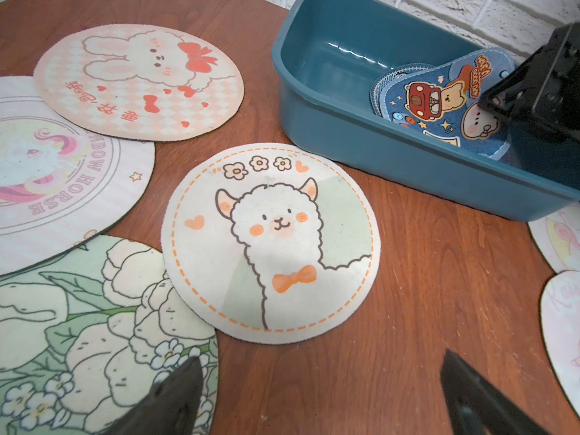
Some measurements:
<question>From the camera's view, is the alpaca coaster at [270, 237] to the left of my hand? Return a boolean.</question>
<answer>true</answer>
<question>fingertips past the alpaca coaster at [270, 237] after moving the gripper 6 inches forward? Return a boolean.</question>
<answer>true</answer>
